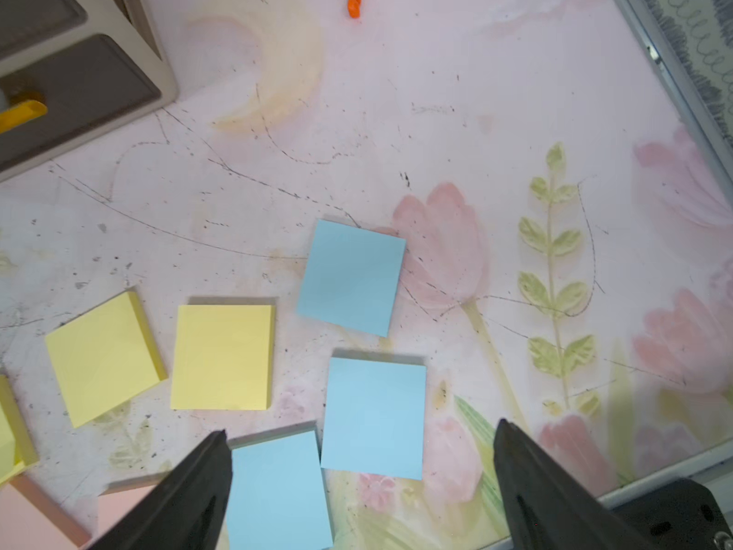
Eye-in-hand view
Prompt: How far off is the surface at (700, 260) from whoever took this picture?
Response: 262 mm.

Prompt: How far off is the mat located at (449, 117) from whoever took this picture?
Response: 283 mm.

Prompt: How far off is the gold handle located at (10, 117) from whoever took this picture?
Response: 223 mm.

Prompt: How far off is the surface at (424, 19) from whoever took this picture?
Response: 296 mm.

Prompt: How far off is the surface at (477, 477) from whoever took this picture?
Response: 246 mm.

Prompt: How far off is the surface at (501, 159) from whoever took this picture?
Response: 277 mm.

